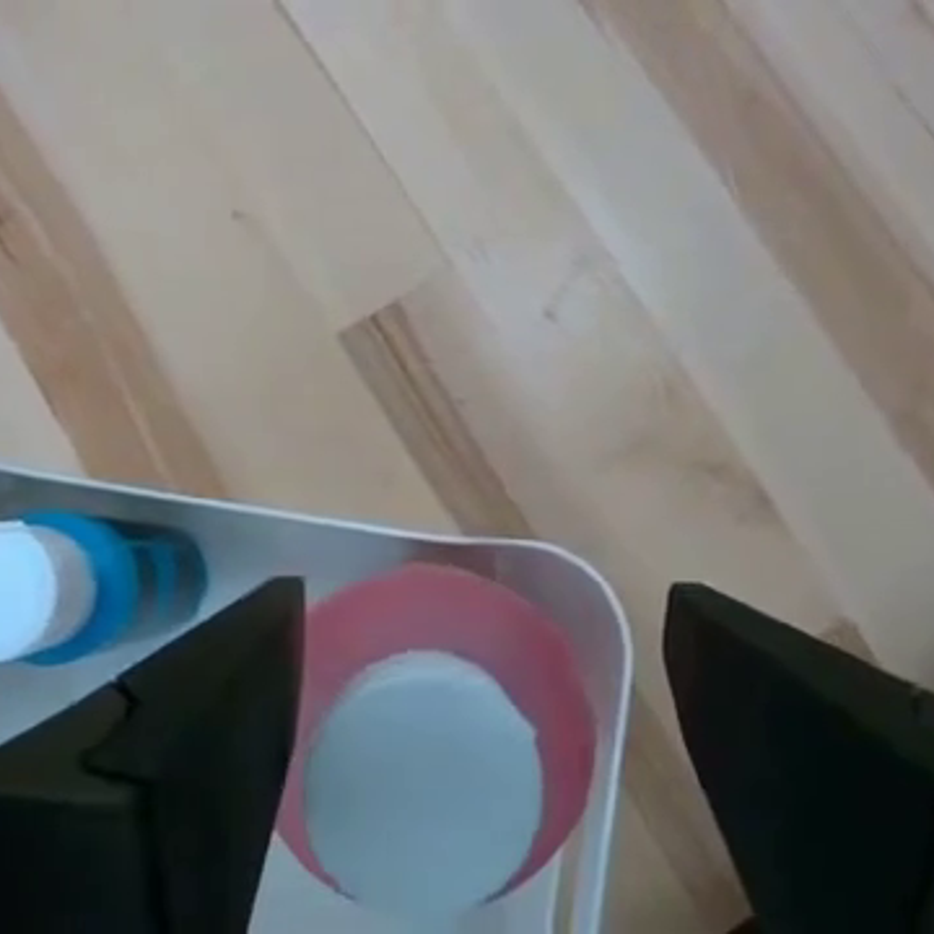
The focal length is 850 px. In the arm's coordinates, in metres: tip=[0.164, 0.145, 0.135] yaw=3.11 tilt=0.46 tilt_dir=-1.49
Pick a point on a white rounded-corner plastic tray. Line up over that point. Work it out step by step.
White rounded-corner plastic tray: at (603, 610)
Spot straight below the gripper: (487, 609)
Offset right in the picture ≈ 0.027 m
Offset up in the picture ≈ -0.005 m
Picture right, in the arm's axes = (cos(yaw), sin(yaw)) = (cos(3.11), sin(3.11)) = (-1.000, 0.032)
Picture up, in the arm's axes = (-sin(yaw), cos(yaw)) = (-0.032, -1.000)
Move = offset right × picture right + offset up × picture up = 0.027 × (-1.000, 0.032) + (-0.005) × (-0.032, -1.000) = (-0.027, 0.006) m
New position = tip + move = (0.164, 0.145) + (-0.027, 0.006) = (0.137, 0.151) m
Distance to move = √((-0.027)² + 0.006²) = 0.028 m
Lined up before moving (within 0.02 m)? 0.028 ≥ 0.02, so no
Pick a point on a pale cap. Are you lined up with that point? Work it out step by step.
Pale cap: at (421, 756)
Spot straight below the gripper: (487, 609)
Offset right in the picture ≈ -0.009 m
Offset up in the picture ≈ -0.015 m
Picture right, in the arm's axes = (cos(yaw), sin(yaw)) = (cos(3.11), sin(3.11)) = (-1.000, 0.032)
Picture up, in the arm's axes = (-sin(yaw), cos(yaw)) = (-0.032, -1.000)
Move = offset right × picture right + offset up × picture up = -0.009 × (-1.000, 0.032) + (-0.015) × (-0.032, -1.000) = (0.009, 0.015) m
New position = tip + move = (0.164, 0.145) + (0.009, 0.015) = (0.173, 0.160) m
Distance to move = √(0.009² + 0.015²) = 0.017 m
Lined up (within 0.02 m)? 0.017 < 0.02, so yes
